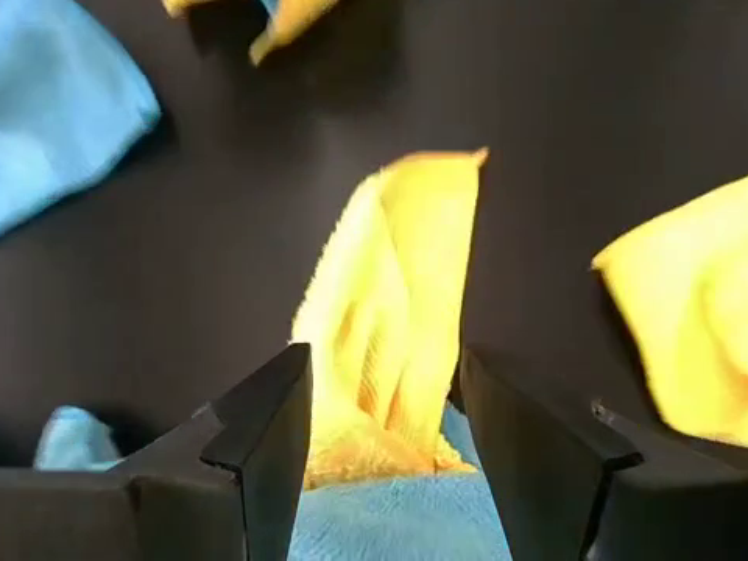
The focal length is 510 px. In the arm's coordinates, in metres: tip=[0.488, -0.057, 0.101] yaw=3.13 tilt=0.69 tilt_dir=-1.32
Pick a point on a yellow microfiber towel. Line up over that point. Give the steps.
Yellow microfiber towel: at (720, 273)
Where the gripper would land: (422, 408)
Gap right in the picture ≈ 0.111 m
Gap up in the picture ≈ 0.045 m
Picture right, in the arm's axes = (cos(yaw), sin(yaw)) = (cos(3.13), sin(3.13)) = (-1.000, 0.012)
Picture up, in the arm's axes = (-sin(yaw), cos(yaw)) = (-0.012, -1.000)
Move = gap right · picture right + gap up · picture up = 0.111 · (-1.000, 0.012) + 0.045 · (-0.012, -1.000) = (-0.112, -0.044) m
New position = tip + move = (0.488, -0.057) + (-0.112, -0.044) = (0.376, -0.101) m
Length of the move = √((-0.112)² + (-0.044)²) = 0.120 m
Already lined up (within 0.02 m)? 0.120 ≥ 0.02, so no
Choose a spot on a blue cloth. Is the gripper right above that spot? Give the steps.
Blue cloth: at (0, 103)
Where the gripper would land: (422, 408)
Gap right in the picture ≈ -0.205 m
Gap up in the picture ≈ 0.154 m
Picture right, in the arm's axes = (cos(yaw), sin(yaw)) = (cos(3.13), sin(3.13)) = (-1.000, 0.012)
Picture up, in the arm's axes = (-sin(yaw), cos(yaw)) = (-0.012, -1.000)
Move = gap right · picture right + gap up · picture up = -0.205 · (-1.000, 0.012) + 0.154 · (-0.012, -1.000) = (0.203, -0.156) m
New position = tip + move = (0.488, -0.057) + (0.203, -0.156) = (0.691, -0.213) m
Length of the move = √(0.203² + (-0.156)²) = 0.256 m
Lined up (within 0.02 m)? 0.256 ≥ 0.02, so no
